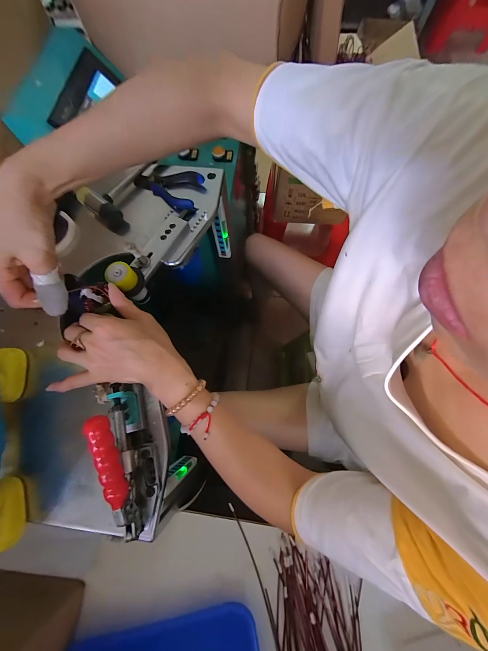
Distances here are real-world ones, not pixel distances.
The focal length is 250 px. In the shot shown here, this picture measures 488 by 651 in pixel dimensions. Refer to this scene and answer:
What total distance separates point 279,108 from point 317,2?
73.5 cm

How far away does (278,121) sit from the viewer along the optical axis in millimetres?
226

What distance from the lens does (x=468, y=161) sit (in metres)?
0.160

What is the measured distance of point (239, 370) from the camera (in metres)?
1.065

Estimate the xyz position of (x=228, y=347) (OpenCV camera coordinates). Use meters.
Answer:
(-0.066, 0.091, 1.055)

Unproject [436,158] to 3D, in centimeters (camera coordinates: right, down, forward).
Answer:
(12.8, -11.1, 16.8)

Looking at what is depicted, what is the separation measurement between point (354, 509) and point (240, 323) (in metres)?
0.854

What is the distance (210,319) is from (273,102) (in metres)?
0.829

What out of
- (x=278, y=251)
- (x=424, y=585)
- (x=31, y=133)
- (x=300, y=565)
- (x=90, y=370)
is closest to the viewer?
(x=424, y=585)

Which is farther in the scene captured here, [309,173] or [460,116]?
[309,173]

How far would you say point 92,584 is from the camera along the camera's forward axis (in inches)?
14.60

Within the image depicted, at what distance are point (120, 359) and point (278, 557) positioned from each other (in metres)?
0.357

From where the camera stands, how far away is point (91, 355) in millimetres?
275

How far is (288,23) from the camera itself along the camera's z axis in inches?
19.31

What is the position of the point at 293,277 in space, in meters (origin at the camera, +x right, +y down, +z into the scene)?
(0.133, -0.127, 0.674)

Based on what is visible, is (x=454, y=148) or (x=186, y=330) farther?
(x=186, y=330)

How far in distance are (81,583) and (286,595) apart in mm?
295

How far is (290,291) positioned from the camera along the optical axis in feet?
2.270

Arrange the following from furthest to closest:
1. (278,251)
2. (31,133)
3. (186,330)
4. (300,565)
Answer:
1. (186,330)
2. (278,251)
3. (31,133)
4. (300,565)

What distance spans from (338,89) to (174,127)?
150 millimetres

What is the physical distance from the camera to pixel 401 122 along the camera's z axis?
0.175 meters

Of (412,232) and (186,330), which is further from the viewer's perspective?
(186,330)

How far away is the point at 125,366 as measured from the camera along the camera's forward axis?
0.925ft
